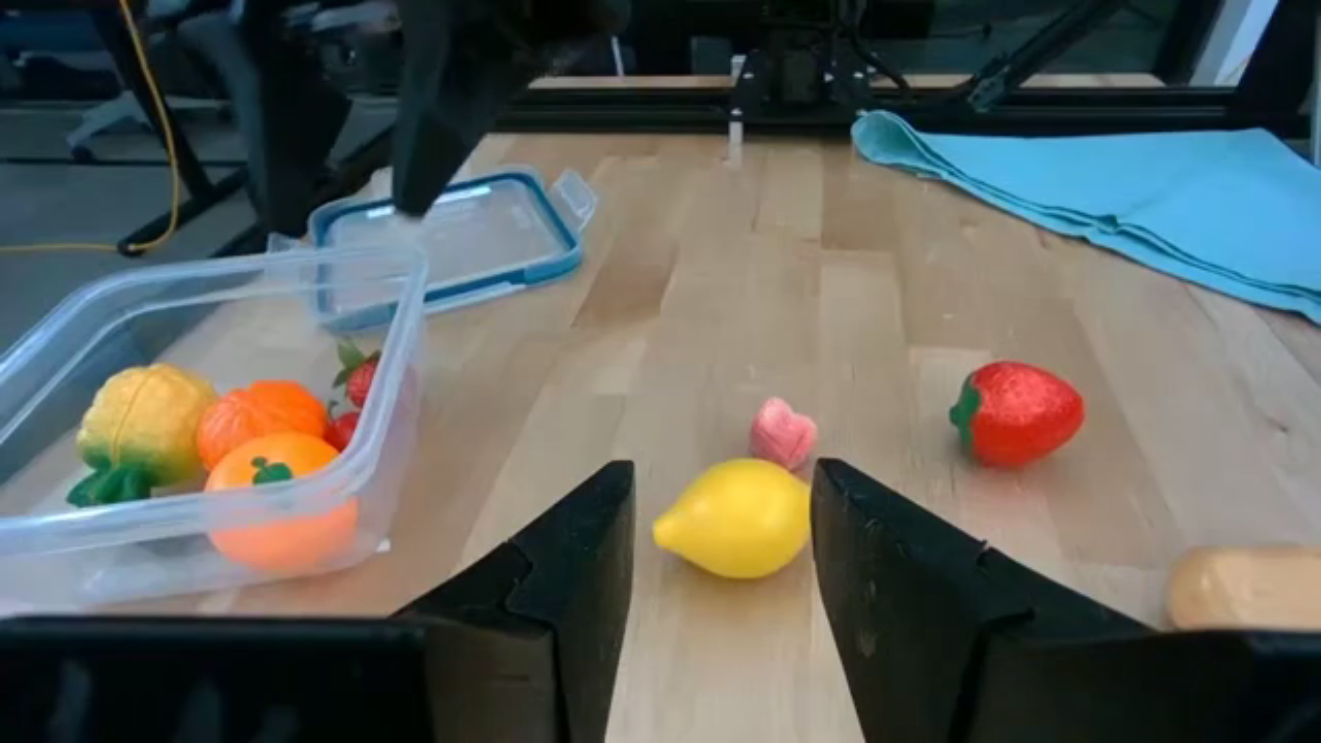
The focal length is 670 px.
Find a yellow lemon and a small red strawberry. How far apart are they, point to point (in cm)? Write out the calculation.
Yellow lemon: at (735, 525), depth ≈ 23.4 cm
Small red strawberry: at (356, 374), depth ≈ 31.8 cm
Gap in the image plane ≈ 18.1 cm
Depth gap = 31.8 − 23.4 = 8.4 cm
Total distance = √(gap in the image plane² + depth gap²) = √(18.1² + 8.4²) = 20.0 cm
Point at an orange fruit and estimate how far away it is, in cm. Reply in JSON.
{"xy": [269, 409], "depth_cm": 28.4}
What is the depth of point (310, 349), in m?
0.386
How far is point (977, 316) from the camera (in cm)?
37.5
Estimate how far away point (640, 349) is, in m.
0.368
